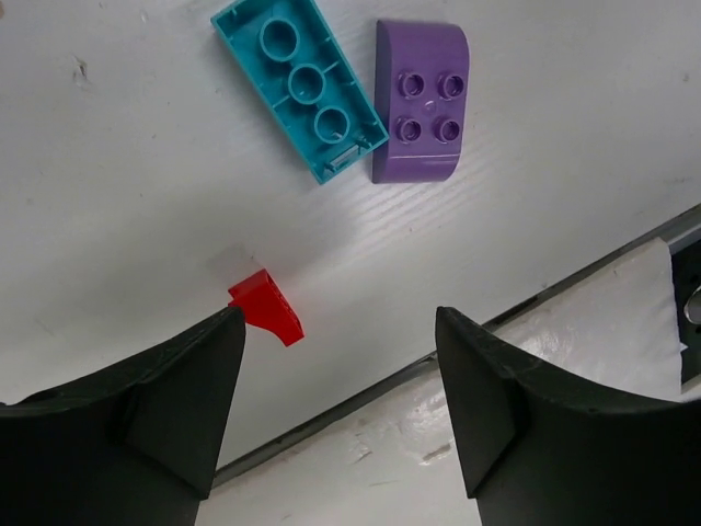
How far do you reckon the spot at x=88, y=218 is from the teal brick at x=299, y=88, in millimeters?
96 millimeters
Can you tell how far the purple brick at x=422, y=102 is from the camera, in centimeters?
16.1 centimeters
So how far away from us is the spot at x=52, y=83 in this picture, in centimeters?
14.6 centimeters
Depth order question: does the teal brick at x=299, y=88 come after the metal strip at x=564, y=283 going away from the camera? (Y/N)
N
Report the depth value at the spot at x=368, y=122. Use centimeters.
15.8 centimeters
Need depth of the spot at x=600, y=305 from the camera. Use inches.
9.7 inches
